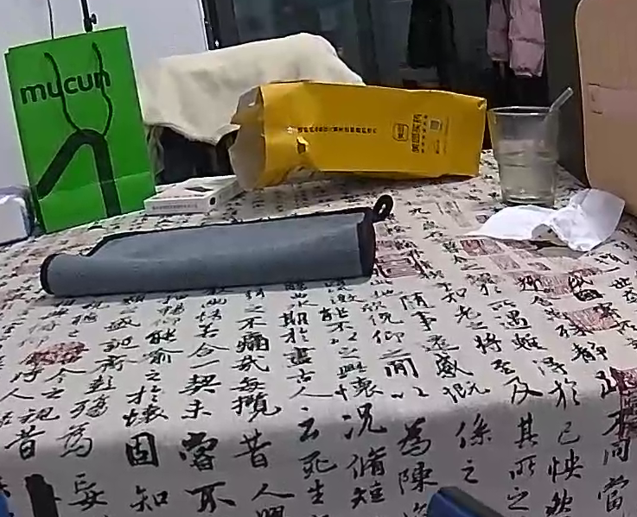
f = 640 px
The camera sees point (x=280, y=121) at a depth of 73.6 cm.
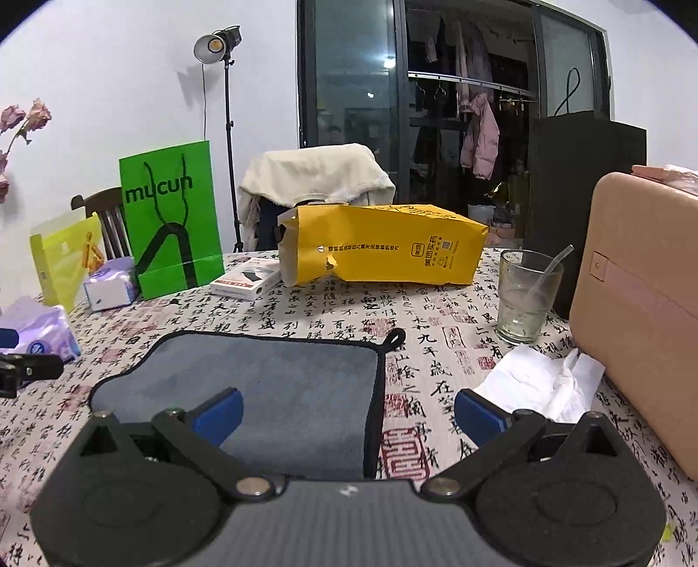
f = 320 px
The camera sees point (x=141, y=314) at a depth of 47.4 cm.
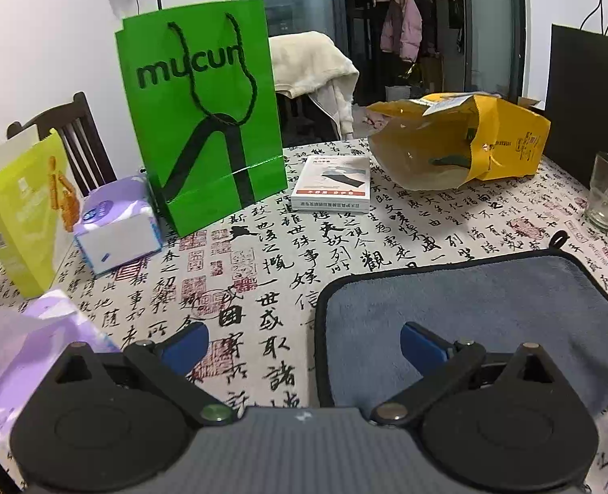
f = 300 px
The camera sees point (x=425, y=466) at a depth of 4.0 cm.
